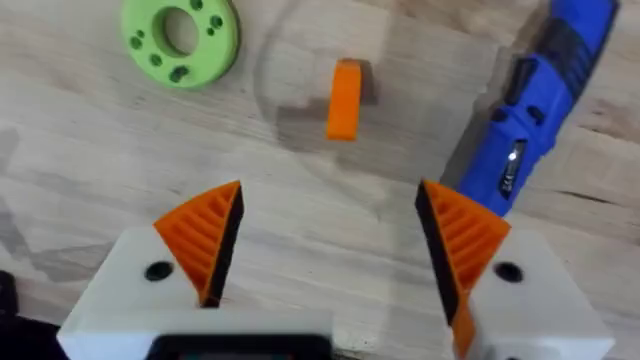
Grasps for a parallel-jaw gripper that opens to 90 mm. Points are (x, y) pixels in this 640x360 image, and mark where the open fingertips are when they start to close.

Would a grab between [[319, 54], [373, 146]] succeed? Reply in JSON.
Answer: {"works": true}

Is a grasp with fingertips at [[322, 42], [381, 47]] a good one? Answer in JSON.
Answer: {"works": false, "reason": "misses"}

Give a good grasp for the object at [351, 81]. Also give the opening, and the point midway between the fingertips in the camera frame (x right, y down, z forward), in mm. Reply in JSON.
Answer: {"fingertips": [[315, 94], [373, 102]], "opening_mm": 41, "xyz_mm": [14, -54, 259]}

